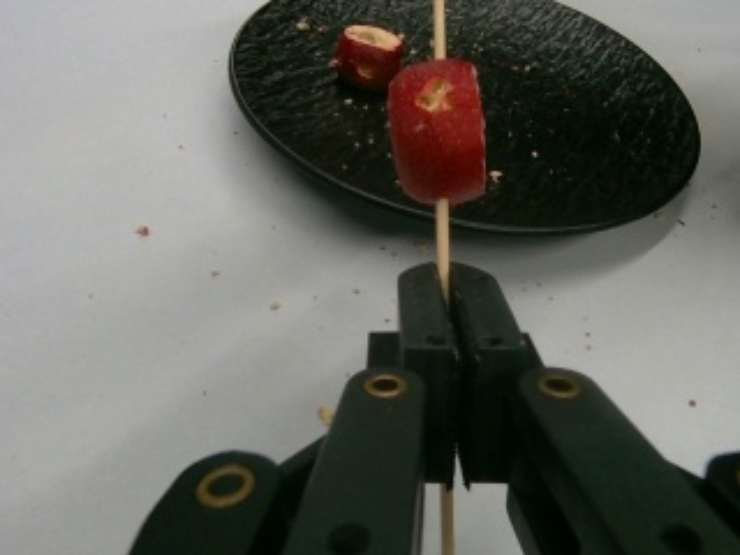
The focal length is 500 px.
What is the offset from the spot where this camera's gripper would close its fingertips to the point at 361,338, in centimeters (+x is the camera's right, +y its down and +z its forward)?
(-1.7, 1.2, 4.4)

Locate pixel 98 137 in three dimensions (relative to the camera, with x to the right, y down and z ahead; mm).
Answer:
(-109, -56, 206)

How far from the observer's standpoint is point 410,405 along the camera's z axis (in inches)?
2.58

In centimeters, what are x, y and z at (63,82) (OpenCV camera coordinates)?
(-13.6, -8.7, 22.8)

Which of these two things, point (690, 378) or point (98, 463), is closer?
point (98, 463)

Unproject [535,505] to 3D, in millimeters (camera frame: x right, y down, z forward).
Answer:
(22, 31, 67)

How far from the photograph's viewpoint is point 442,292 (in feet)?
0.30

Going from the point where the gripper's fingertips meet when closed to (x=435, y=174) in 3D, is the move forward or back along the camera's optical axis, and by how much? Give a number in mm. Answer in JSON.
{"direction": "back", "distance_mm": 28}

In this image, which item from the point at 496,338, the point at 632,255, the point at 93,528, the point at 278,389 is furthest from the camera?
the point at 632,255

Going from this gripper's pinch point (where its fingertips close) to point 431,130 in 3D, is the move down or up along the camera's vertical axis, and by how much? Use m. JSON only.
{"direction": "up", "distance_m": 0.031}

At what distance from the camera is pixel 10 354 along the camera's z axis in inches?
5.67

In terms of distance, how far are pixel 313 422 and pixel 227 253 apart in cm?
6.8

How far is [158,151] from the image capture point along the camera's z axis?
0.20m

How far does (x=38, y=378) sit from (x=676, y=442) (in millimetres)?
182

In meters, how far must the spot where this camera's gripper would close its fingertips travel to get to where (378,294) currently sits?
0.06

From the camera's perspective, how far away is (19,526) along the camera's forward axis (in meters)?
0.12

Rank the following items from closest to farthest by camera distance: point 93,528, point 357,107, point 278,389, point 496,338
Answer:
point 496,338 → point 93,528 → point 278,389 → point 357,107

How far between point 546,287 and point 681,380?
5.1 centimetres

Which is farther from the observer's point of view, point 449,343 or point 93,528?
point 93,528

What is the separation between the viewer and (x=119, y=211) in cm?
18.2

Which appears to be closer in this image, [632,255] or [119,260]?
[119,260]

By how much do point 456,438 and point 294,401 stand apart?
0.237ft

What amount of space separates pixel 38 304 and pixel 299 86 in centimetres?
13.0

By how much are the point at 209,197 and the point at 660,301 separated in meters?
0.17

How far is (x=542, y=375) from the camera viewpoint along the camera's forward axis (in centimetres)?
6.9

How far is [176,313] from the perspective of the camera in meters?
0.16

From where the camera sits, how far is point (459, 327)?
3.34 inches
